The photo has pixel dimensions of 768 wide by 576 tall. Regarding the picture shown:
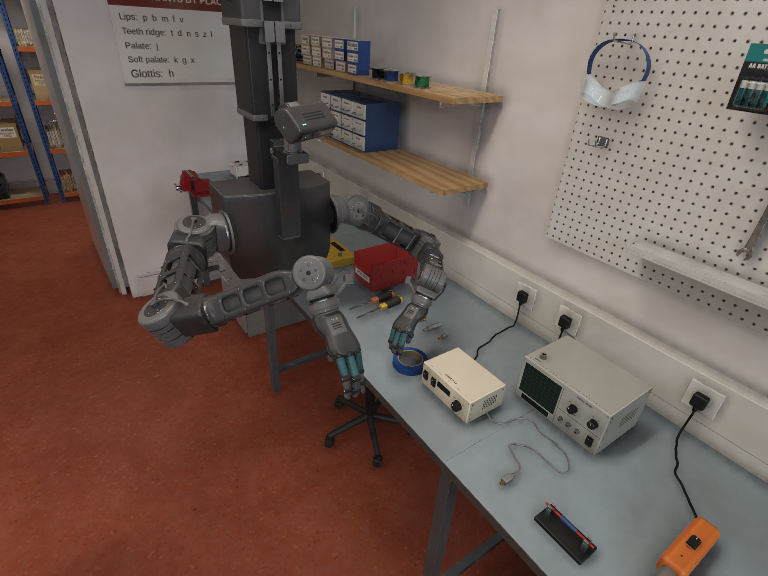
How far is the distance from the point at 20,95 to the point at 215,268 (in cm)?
307.0

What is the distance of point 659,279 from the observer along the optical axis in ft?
4.046

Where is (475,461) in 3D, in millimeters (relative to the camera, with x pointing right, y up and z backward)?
(231, -438, -1126)

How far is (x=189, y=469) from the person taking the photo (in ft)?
6.653

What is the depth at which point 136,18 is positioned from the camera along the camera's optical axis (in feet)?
8.252

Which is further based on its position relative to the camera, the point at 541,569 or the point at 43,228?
the point at 43,228

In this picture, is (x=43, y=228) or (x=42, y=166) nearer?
(x=43, y=228)

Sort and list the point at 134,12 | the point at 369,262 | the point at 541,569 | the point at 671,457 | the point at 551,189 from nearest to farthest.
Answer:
the point at 541,569, the point at 671,457, the point at 551,189, the point at 369,262, the point at 134,12

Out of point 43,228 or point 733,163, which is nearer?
point 733,163

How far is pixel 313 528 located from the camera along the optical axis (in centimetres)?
182.3

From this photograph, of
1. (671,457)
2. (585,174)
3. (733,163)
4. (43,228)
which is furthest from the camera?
(43,228)

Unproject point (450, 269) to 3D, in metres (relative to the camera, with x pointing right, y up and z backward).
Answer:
(0.286, 0.080, -1.921)

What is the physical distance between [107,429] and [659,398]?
7.770 ft

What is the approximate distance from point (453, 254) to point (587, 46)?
870mm

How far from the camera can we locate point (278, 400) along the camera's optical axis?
242.4 centimetres

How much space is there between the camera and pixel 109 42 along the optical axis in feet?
8.197

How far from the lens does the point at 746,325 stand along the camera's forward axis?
1090mm

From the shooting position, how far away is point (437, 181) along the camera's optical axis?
64.71 inches

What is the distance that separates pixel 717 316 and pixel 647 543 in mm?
595

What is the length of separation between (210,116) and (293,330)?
1523 millimetres

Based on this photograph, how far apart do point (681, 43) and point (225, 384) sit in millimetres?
2429

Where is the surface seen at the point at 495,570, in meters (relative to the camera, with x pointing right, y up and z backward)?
(0.430, -1.089, -1.720)

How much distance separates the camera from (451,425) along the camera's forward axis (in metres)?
1.224
